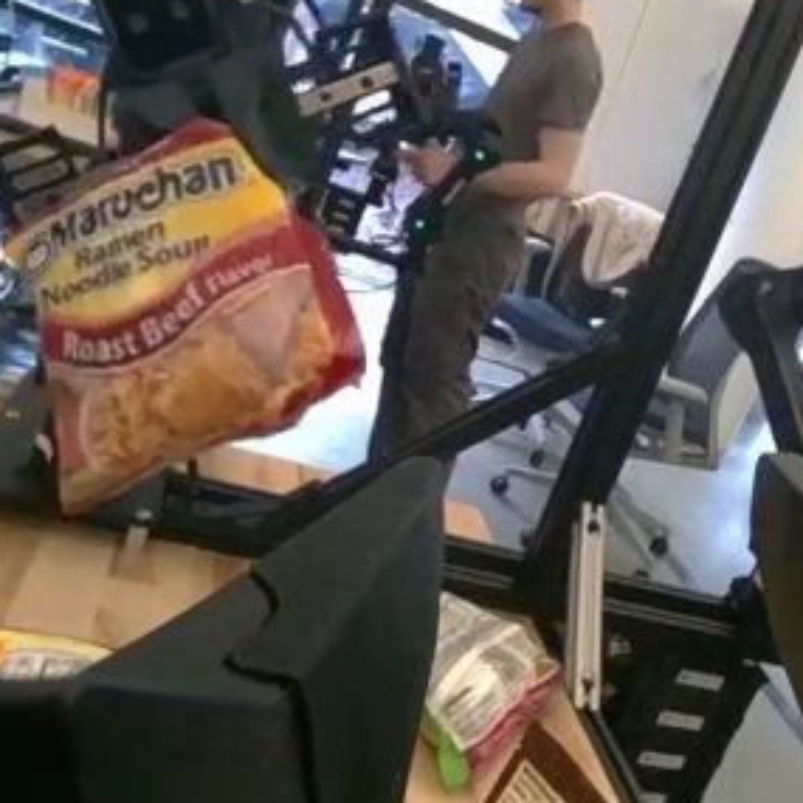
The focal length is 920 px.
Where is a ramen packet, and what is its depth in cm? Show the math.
Pixel: (201, 336)
Opposite edges: (43, 354), (322, 241)
Span in the image = √((322 − 43)² + (354 − 241)²) = 301 px
Real span ≈ 10.5 cm
Distance from the camera = focal length × real span ÷ span in the image = 920 × 10.5 ÷ 301 = 32.1 cm
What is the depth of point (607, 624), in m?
0.778
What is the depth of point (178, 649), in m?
0.061
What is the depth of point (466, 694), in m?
0.547
